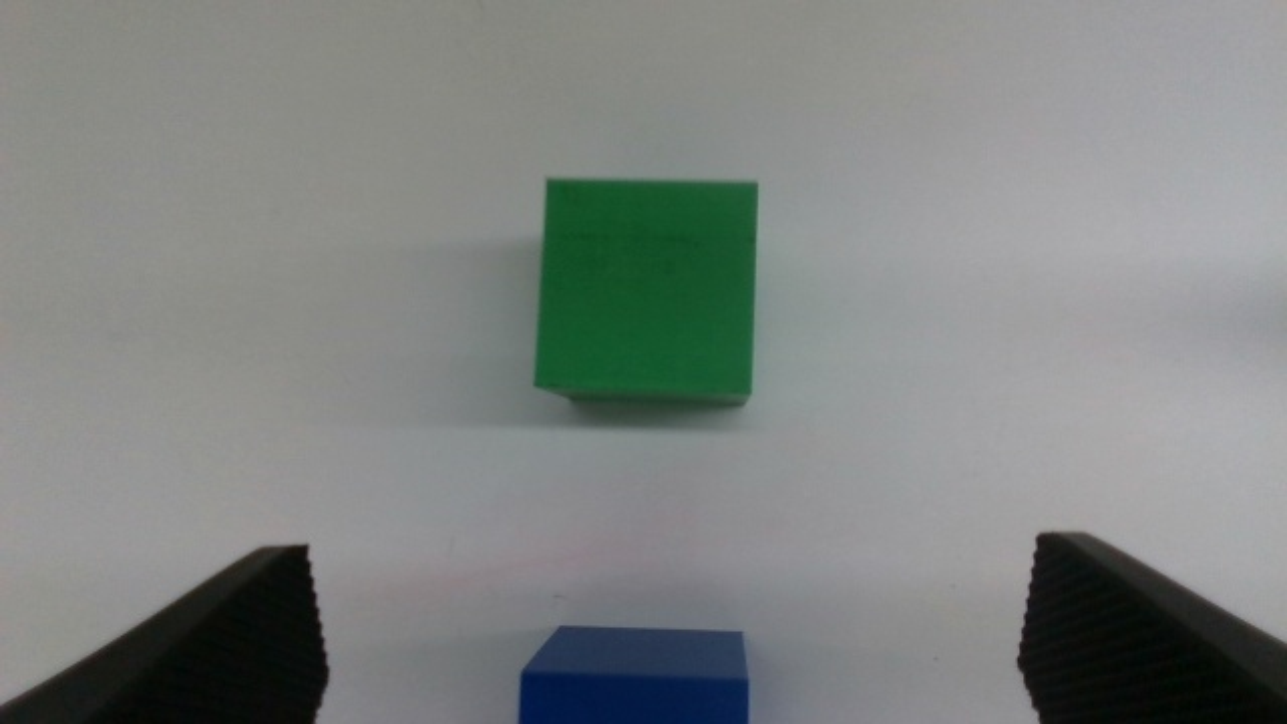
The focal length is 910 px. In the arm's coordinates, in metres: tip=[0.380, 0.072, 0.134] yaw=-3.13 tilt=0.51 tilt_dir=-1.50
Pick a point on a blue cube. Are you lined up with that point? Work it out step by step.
Blue cube: pixel (634, 676)
Spot straight below the gripper: (680, 558)
Gap right in the image ≈ -0.010 m
Gap up in the image ≈ -0.022 m
Image right, in the arm's axes = (cos(yaw), sin(yaw)) = (cos(-3.13), sin(-3.13)) = (-1.000, -0.012)
Image up, in the arm's axes = (-sin(yaw), cos(yaw)) = (0.012, -1.000)
Move = gap right × image right + gap up × image up = -0.010 × (-1.000, -0.012) + (-0.022) × (0.012, -1.000) = (0.010, 0.022) m
Goal = tip + move = (0.380, 0.072) + (0.010, 0.022) = (0.390, 0.094) m
Length of the move = √(0.010² + 0.022²) = 0.024 m
Lined up (within 0.02 m)? 0.024 ≥ 0.02, so no
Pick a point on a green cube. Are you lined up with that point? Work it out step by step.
Green cube: pixel (650, 292)
Spot straight below the gripper: (680, 558)
Gap right in the image ≈ -0.007 m
Gap up in the image ≈ 0.060 m
Image right, in the arm's axes = (cos(yaw), sin(yaw)) = (cos(-3.13), sin(-3.13)) = (-1.000, -0.012)
Image up, in the arm's axes = (-sin(yaw), cos(yaw)) = (0.012, -1.000)
Move = gap right × image right + gap up × image up = -0.007 × (-1.000, -0.012) + 0.060 × (0.012, -1.000) = (0.008, -0.060) m
Goal = tip + move = (0.380, 0.072) + (0.008, -0.060) = (0.388, 0.012) m
Length of the move = √(0.008² + (-0.060)²) = 0.061 m
Lined up (within 0.02 m)? 0.061 ≥ 0.02, so no
